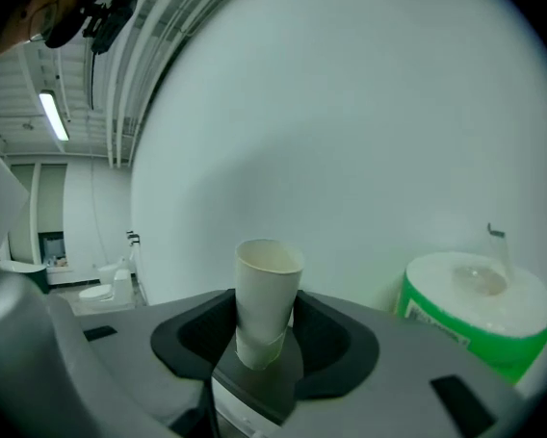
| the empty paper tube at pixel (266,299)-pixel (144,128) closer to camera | the empty paper tube at pixel (266,299) |
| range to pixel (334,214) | 121 millimeters |
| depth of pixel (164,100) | 525 millimeters |
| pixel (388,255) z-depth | 97 millimeters |
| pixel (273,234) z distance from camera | 160 millimeters |
